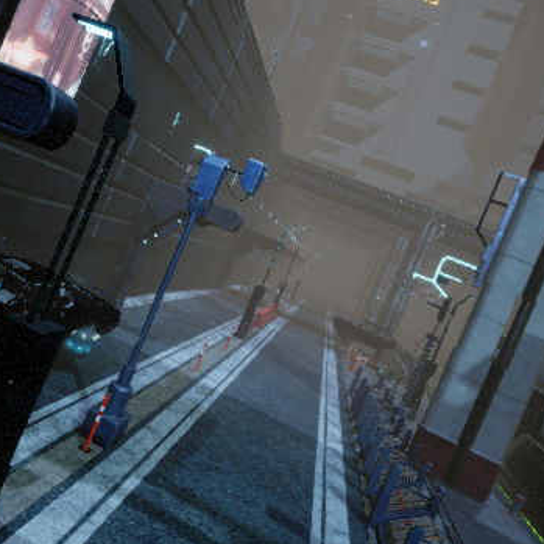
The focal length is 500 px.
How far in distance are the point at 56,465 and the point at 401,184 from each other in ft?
258

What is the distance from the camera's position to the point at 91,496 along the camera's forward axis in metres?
6.99

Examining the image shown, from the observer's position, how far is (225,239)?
1301 inches

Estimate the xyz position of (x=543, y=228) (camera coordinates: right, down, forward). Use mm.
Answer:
(7354, -1283, 14691)

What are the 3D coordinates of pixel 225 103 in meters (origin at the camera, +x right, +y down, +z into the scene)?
(-2.18, -7.60, 21.77)

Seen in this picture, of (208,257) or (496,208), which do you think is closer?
(208,257)

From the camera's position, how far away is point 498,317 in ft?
48.8

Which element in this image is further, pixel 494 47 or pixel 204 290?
pixel 494 47

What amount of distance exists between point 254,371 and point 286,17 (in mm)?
71091

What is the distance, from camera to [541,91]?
262ft

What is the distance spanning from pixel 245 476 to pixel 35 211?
777cm

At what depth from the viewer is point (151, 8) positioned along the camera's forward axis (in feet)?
42.1

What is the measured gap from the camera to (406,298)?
135 feet

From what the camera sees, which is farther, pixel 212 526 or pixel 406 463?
pixel 406 463

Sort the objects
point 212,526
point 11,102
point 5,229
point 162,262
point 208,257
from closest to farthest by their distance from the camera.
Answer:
1. point 11,102
2. point 212,526
3. point 5,229
4. point 162,262
5. point 208,257

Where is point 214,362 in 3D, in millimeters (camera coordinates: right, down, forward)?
(-2003, 2926, 16608)

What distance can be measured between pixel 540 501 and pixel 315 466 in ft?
26.1

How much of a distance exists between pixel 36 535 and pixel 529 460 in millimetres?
15410

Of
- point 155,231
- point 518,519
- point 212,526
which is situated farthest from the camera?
point 155,231

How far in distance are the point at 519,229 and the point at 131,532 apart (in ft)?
41.7

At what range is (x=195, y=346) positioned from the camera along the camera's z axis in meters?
17.6

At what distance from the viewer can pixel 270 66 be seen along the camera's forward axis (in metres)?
75.0

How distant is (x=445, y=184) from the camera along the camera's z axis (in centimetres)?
8014
